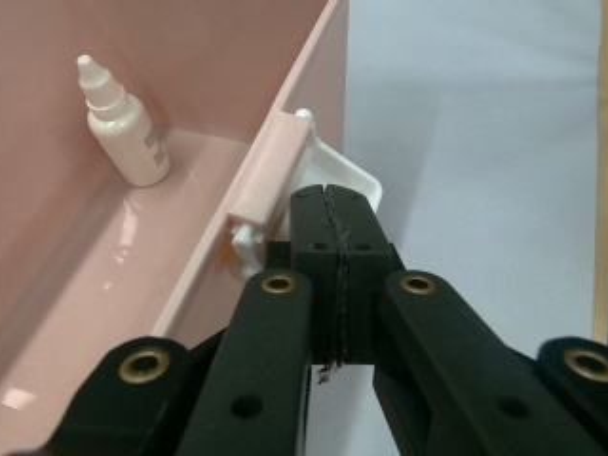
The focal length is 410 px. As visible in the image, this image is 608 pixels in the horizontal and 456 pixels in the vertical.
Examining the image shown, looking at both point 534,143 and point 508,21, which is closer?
point 534,143

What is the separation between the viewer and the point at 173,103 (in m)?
0.258

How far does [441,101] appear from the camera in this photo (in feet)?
0.907

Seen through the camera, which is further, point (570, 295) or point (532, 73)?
point (532, 73)

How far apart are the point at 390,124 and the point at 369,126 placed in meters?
0.014

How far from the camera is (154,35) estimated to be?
21.6cm

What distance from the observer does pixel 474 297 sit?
20.7cm

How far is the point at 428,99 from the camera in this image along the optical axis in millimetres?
278

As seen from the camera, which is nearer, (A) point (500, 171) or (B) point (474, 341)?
(B) point (474, 341)

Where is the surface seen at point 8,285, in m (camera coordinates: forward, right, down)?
(0.216, -0.158, 0.031)

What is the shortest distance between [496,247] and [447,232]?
1.03 inches

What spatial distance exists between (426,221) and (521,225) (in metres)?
0.051

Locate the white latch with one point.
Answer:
(350, 175)

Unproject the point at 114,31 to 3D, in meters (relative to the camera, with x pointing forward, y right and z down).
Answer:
(0.221, -0.103, -0.107)

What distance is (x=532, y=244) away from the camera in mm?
220

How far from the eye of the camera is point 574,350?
63 mm

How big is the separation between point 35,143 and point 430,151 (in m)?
0.223

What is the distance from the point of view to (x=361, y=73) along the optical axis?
0.296 metres
